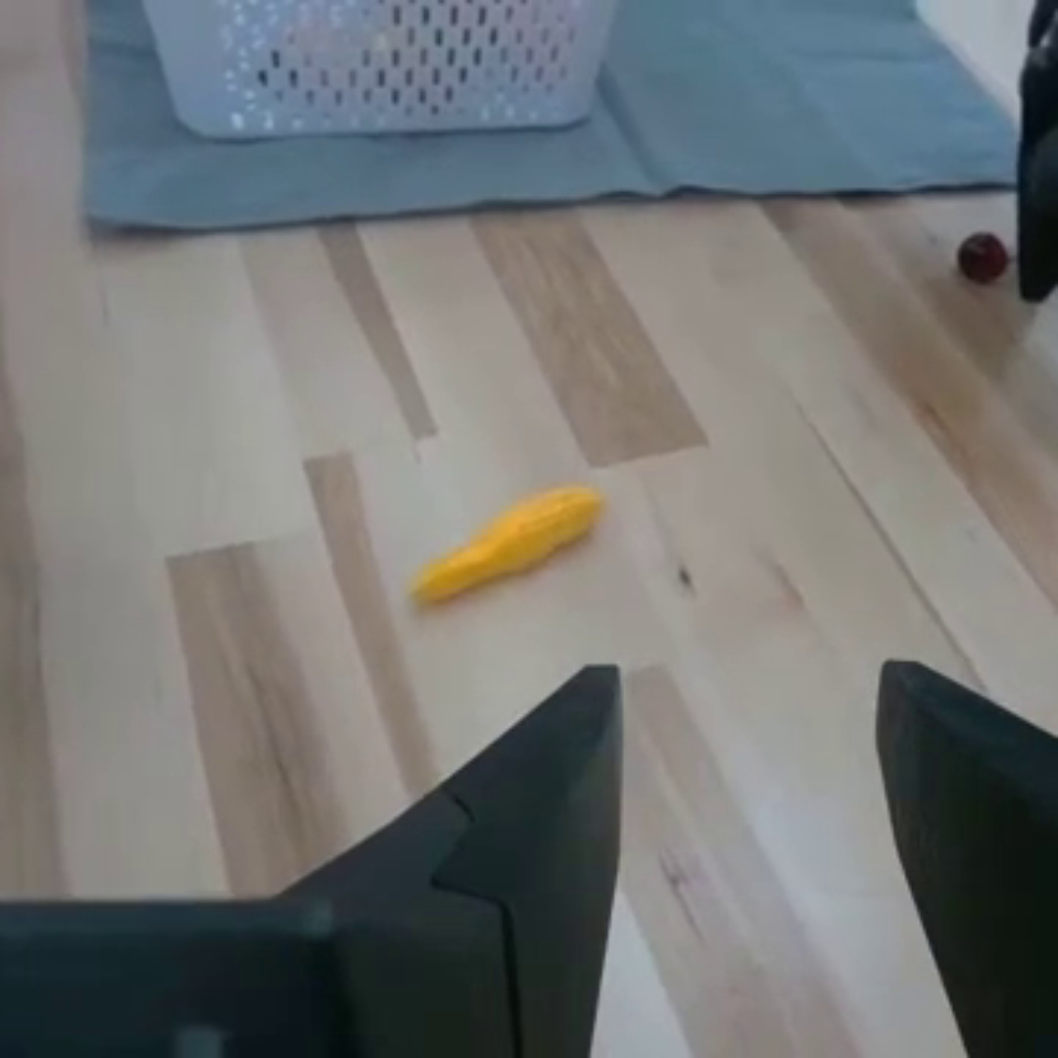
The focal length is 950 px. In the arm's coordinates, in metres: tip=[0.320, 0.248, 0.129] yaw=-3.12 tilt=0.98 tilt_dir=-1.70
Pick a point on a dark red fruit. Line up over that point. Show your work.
Dark red fruit: at (983, 251)
Spot straight below the gripper: (570, 954)
Gap right in the picture ≈ 0.170 m
Gap up in the picture ≈ 0.304 m
Picture right, in the arm's axes = (cos(yaw), sin(yaw)) = (cos(-3.12), sin(-3.12)) = (-1.000, -0.022)
Picture up, in the arm's axes = (-sin(yaw), cos(yaw)) = (0.022, -1.000)
Move = gap right × picture right + gap up × picture up = 0.170 × (-1.000, -0.022) + 0.304 × (0.022, -1.000) = (-0.163, -0.308) m
Goal = tip + move = (0.320, 0.248) + (-0.163, -0.308) = (0.157, -0.060) m
Length of the move = √((-0.163)² + (-0.308)²) = 0.348 m
Lined up before moving (within 0.02 m)? 0.348 ≥ 0.02, so no
